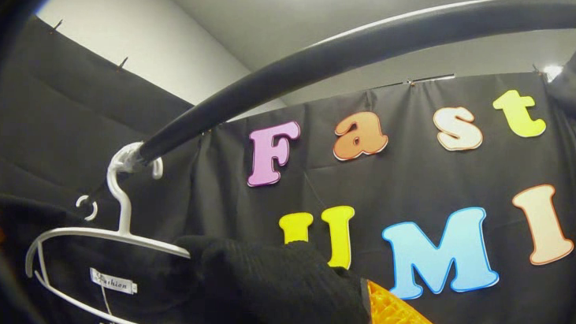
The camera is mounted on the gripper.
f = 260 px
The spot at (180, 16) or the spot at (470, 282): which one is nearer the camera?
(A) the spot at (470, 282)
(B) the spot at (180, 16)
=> (A)
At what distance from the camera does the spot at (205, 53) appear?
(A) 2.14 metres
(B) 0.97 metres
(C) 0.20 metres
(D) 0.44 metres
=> (A)
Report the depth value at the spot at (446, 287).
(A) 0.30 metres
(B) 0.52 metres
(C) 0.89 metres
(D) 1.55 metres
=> (B)
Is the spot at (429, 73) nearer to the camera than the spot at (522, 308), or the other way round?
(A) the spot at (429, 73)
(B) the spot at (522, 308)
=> (B)
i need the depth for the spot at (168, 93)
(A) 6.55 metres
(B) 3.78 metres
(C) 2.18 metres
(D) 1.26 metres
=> (D)
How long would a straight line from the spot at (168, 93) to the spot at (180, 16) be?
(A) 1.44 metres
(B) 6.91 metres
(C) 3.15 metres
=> (A)
